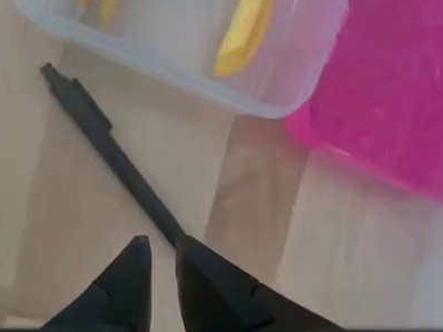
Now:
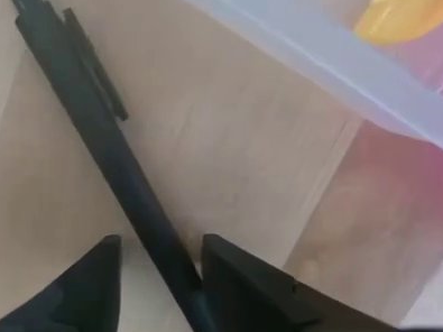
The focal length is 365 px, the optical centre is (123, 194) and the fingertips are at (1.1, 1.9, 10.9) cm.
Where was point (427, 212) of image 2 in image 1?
[282, 157]
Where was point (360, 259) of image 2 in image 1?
[254, 191]
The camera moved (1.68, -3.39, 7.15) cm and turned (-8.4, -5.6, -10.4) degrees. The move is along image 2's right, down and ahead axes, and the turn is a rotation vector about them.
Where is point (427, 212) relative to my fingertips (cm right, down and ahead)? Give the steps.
Match in image 1: (282, 157)
Lens distortion: small
Without the rotation = (282, 157) rotated by (8.4, 5.6, 10.4) degrees = (340, 134)
Parallax in x = 340 - 427 = -87 px
Pixels from centre = 340 - 123 = 217 px
Depth = (focal length * move right - pixels from centre * move ahead) / parallax = (365 * 1.68 - 217 * 7.15) / (-87) = (613.2 - 1551.55) / (-87) = -938.35 / (-87) = 10.8 cm
Right of the camera = (x - centre x) * depth / focal length = (427 - 123) * 10.8 / 365 = 9.0 cm
Down from the camera = (y - centre y) * depth / focal length = (212 - 194) * 10.8 / 365 = 0.5 cm
Offset = (right, down, depth) - fingertips = (9.0, 0.5, 10.8) - (1.1, 1.9, 10.9) = (7.9, -1.4, -0.1) cm
Would closing now pinch that exact spot? no
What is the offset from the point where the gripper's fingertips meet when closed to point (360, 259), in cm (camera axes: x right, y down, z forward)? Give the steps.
Match in image 1: (254, 191)
Lens distortion: small
Without the rotation = (254, 191) rotated by (8.4, 5.6, 10.4) degrees = (300, 164)
Parallax in y = 164 - 259 = -95 px
Pixels from centre = 164 - 194 = -30 px
Depth = (focal length * move down - pixels from centre * move ahead) / parallax = (365 * (-3.39) - (-30) * 7.15) / (-95) = (-1237.35 - (-214.5)) / (-95) = -1022.85 / (-95) = 10.8 cm
Right of the camera = (x - centre x) * depth / focal length = (360 - 123) * 10.8 / 365 = 7.0 cm
Down from the camera = (y - centre y) * depth / focal length = (259 - 194) * 10.8 / 365 = 1.9 cm
Offset = (right, down, depth) - fingertips = (7.0, 1.9, 10.8) - (1.1, 1.9, 10.9) = (5.9, 0.0, -0.1) cm
Would closing now pinch that exact spot? no
